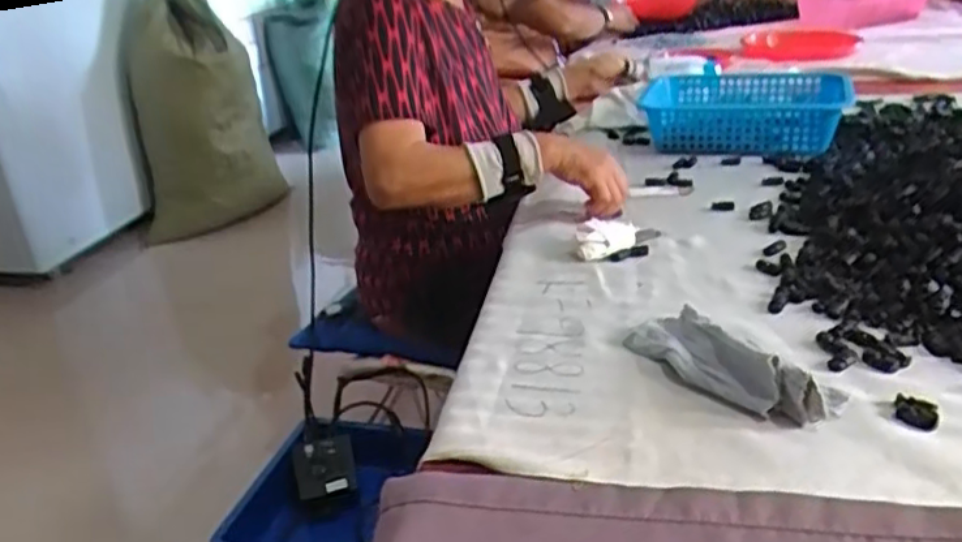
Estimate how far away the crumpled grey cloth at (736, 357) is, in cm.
63.5
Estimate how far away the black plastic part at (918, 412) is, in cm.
57.1
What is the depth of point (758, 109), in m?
1.179
